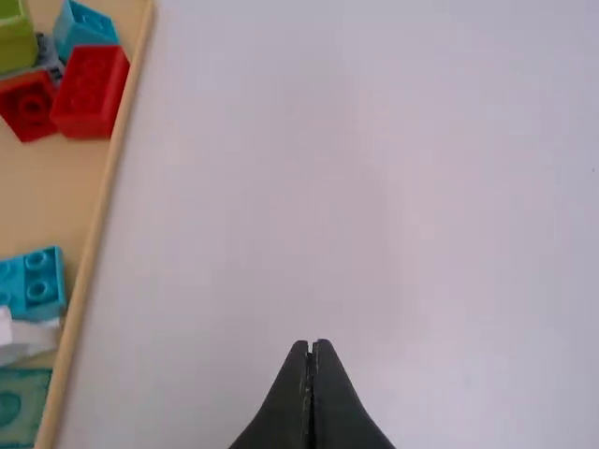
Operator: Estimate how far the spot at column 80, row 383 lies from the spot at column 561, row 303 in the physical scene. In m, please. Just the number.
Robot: 0.250
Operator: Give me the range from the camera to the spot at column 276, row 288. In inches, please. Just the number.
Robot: 7.7
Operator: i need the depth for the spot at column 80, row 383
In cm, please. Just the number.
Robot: 17.4
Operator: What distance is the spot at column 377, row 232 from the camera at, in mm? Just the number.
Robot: 212
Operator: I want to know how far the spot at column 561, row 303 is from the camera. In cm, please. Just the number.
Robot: 19.5
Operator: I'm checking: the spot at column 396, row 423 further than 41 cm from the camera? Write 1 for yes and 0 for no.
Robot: 0
